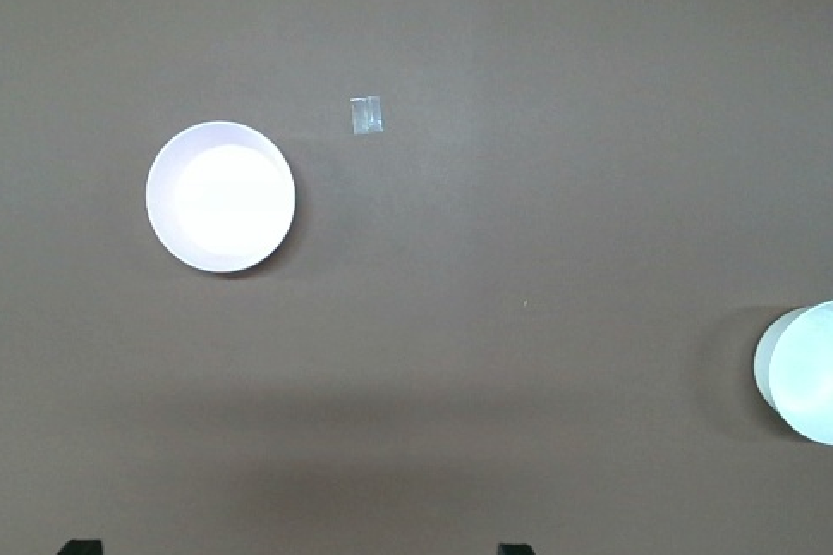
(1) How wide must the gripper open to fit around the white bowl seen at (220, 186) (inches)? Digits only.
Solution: 4.8
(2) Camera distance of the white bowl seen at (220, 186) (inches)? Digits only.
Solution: 22.1
